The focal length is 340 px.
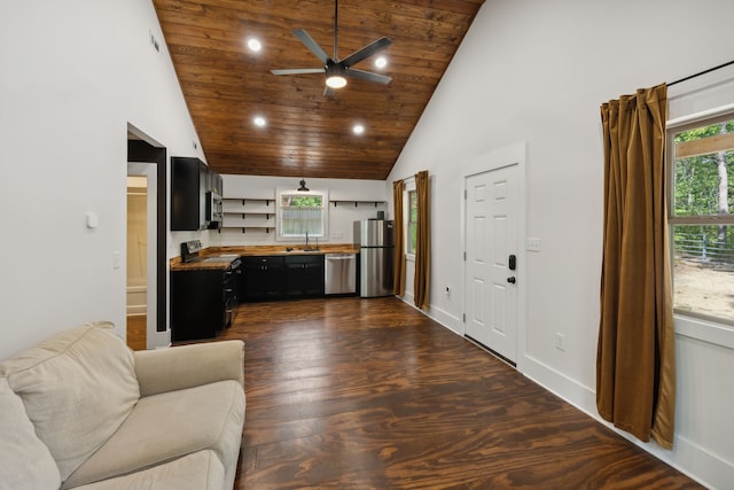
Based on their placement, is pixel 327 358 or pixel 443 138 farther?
pixel 443 138

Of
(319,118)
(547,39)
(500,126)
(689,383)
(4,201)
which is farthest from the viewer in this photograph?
(319,118)

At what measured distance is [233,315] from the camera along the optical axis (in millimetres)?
4824

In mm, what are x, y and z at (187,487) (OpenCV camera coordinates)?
(-592, 798, 1120)

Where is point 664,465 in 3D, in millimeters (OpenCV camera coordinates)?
(1723, 1275, 1967)

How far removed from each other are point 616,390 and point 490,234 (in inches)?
73.0

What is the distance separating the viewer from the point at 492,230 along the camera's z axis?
362 cm

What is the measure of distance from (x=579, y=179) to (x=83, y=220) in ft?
11.1

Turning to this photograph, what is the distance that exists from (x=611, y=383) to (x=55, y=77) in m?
3.72

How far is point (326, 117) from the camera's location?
5121 mm

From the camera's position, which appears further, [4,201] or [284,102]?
[284,102]

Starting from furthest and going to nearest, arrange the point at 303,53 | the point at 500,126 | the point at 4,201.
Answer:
the point at 303,53
the point at 500,126
the point at 4,201

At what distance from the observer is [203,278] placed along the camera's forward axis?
157 inches

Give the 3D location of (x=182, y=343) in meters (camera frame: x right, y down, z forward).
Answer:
(-2.12, 1.14, 3.92)

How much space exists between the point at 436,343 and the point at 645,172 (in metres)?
2.64

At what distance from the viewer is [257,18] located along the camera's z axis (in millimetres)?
3646

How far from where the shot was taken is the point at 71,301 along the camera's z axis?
198cm

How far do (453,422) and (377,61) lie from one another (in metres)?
4.02

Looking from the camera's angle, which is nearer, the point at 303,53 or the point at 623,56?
the point at 623,56

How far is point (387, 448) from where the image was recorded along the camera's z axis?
208 cm

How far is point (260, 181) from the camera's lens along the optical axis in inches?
262

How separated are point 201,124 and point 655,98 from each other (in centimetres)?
521

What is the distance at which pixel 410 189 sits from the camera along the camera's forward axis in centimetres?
591
